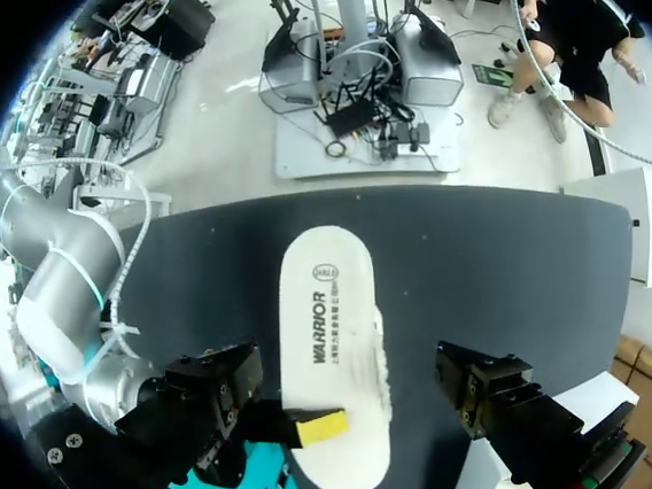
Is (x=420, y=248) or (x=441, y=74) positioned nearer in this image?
(x=420, y=248)

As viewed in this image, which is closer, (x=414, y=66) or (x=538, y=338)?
(x=538, y=338)

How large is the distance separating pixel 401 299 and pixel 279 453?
0.397 meters

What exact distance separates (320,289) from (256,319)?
0.224 meters

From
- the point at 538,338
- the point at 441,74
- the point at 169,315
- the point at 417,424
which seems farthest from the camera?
the point at 441,74

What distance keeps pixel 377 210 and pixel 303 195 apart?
0.327 feet

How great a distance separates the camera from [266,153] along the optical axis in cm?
110.3

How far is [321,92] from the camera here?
0.884 metres

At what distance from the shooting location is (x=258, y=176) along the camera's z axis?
3.654 ft

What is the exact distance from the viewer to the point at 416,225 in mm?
292

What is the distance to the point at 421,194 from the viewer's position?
28.9cm

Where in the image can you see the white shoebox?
(594, 401)

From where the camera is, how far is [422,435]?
29.5 cm

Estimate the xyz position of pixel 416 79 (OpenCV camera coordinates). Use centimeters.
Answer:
(30.9, -61.1, 69.3)

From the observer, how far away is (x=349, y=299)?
160 mm

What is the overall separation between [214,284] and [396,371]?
31.1 cm

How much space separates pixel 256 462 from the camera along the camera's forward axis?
26.5cm

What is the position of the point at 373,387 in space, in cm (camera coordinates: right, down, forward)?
(3.3, 10.3, 15.1)

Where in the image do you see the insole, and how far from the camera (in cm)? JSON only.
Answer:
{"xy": [323, 348], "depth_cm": 15.8}
